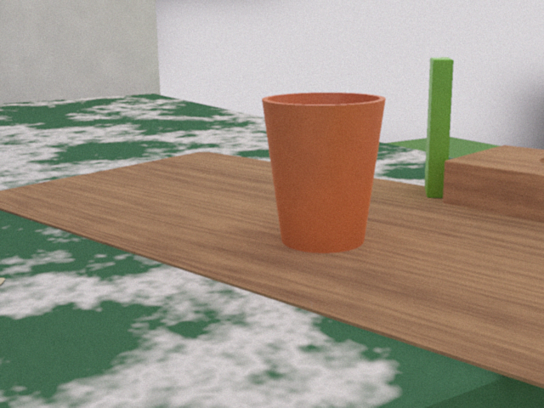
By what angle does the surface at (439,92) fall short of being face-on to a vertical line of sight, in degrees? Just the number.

90

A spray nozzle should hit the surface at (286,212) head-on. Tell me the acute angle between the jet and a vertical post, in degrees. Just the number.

83

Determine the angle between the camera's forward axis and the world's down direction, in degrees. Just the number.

75

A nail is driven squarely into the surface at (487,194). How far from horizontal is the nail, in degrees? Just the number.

0

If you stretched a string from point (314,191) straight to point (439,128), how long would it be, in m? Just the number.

0.152

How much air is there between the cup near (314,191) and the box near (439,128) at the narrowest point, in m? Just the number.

0.089

